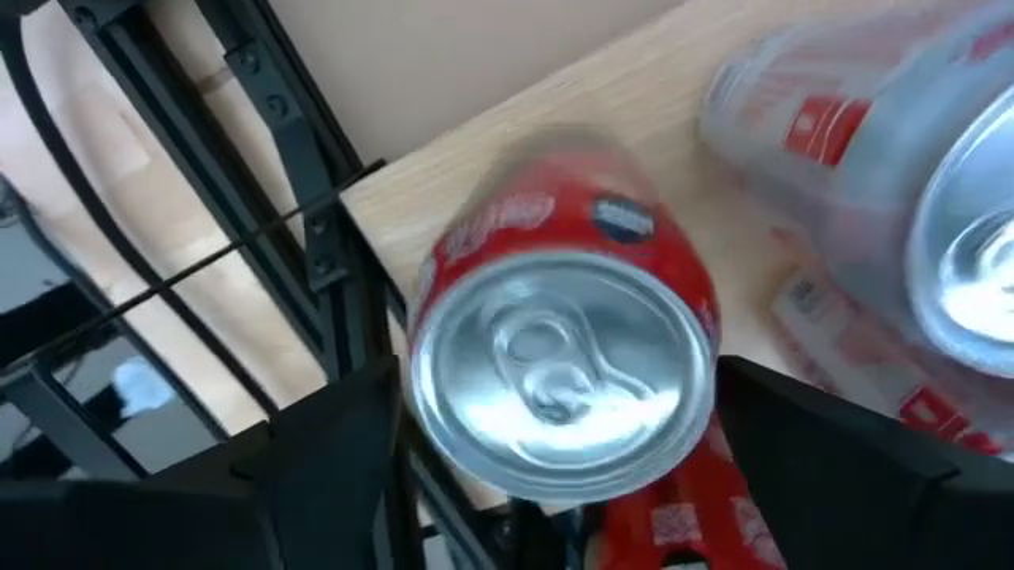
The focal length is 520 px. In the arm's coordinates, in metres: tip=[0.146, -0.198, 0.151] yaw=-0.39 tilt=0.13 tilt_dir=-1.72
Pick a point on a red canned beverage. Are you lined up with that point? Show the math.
Red canned beverage: pixel (564, 311)
Where the gripper would land: (522, 174)
Error right in the picture ≈ -0.001 m
Error up in the picture ≈ 0.023 m (measured parallel to the ground, though from here the point appears below the landing spot)
Picture right, in the arm's axes = (cos(yaw), sin(yaw)) = (cos(-0.39), sin(-0.39)) = (0.925, -0.380)
Picture up, in the arm's axes = (-sin(yaw), cos(yaw)) = (0.380, 0.925)
Move = error right × picture right + error up × picture up = -0.001 × (0.925, -0.380) + 0.023 × (0.380, 0.925) = (0.008, 0.022) m
Goal = tip + move = (0.146, -0.198) + (0.008, 0.022) = (0.154, -0.176) m
Distance to move = √(0.008² + 0.022²) = 0.023 m
Lined up (within 0.02 m)? 0.023 ≥ 0.02, so no
